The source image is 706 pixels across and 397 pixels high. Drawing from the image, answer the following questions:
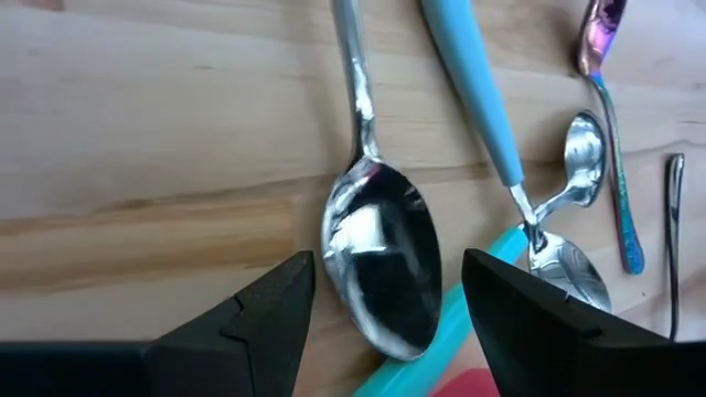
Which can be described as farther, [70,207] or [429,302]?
[429,302]

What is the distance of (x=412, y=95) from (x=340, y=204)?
0.047 metres

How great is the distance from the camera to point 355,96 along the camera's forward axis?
0.109 m

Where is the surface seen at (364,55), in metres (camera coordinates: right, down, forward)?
(0.003, -0.045, 0.110)

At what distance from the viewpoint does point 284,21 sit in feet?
0.321

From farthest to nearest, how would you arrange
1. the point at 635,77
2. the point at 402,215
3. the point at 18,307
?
the point at 635,77 > the point at 402,215 > the point at 18,307

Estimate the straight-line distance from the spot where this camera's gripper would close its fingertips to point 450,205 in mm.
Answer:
39

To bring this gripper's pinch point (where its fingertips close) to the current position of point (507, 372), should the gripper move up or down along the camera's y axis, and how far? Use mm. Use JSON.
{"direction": "down", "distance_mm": 20}

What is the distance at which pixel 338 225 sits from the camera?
101 mm

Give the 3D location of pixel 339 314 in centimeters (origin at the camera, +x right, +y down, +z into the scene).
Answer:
(-0.6, 3.7, 11.6)

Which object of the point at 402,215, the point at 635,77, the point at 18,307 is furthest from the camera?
the point at 635,77

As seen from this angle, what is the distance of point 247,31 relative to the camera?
94mm

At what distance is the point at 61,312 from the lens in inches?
3.18

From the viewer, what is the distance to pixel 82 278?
0.082m

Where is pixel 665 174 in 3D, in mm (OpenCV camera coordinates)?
(192, -17, 219)

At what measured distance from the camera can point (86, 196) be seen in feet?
0.265

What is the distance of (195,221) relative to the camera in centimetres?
9.2

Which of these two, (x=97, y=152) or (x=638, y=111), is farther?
(x=638, y=111)

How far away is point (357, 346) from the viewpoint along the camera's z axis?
0.397ft

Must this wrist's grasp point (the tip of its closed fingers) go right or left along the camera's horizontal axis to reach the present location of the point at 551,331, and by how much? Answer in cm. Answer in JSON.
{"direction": "right", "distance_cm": 2.6}

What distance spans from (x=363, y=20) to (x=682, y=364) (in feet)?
0.352

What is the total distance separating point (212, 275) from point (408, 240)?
57mm

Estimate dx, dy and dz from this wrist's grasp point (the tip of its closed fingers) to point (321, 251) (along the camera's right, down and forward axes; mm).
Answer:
(-21, -4, 1)

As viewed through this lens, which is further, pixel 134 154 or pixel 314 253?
pixel 314 253

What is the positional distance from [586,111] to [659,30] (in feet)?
0.291

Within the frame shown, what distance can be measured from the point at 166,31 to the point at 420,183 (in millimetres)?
87

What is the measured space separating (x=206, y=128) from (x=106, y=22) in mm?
30
